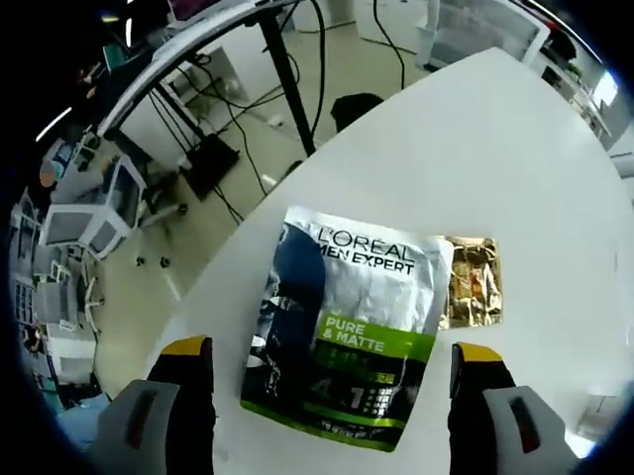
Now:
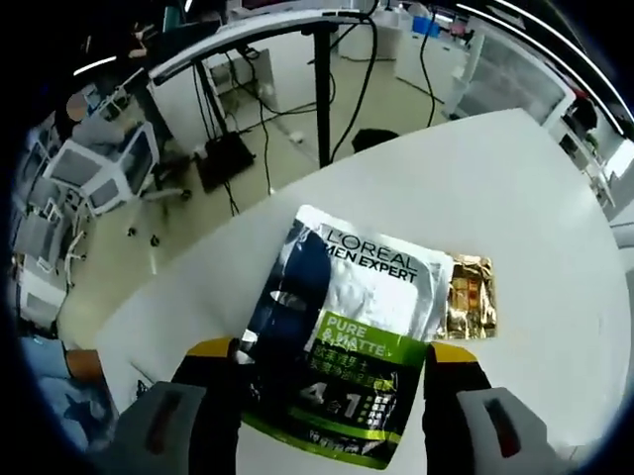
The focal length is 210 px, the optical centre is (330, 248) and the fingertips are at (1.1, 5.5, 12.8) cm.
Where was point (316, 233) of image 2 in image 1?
[306, 233]
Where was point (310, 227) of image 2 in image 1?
[300, 227]
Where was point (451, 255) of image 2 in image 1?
[450, 240]
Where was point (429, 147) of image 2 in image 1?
[409, 112]
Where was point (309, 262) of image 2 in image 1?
[303, 265]
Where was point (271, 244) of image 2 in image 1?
[266, 251]
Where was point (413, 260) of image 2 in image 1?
[409, 250]
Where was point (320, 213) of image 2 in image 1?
[308, 212]
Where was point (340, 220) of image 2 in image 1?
[329, 215]
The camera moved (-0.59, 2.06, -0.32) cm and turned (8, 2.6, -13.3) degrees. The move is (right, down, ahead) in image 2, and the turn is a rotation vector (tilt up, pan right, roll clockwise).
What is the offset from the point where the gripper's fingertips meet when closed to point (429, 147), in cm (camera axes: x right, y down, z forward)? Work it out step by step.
Match in image 1: (409, 112)
Lens distortion: too large to triangulate
Depth by eye ≈ 18.9 cm
Right of the camera ≈ 10.6 cm
Down from the camera ≈ -10.8 cm
Offset = (right, down, depth) − fingertips = (10.6, -10.8, 18.9) − (1.1, 5.5, 12.8) = (9.5, -16.3, 6.1) cm
Between the fingers? no
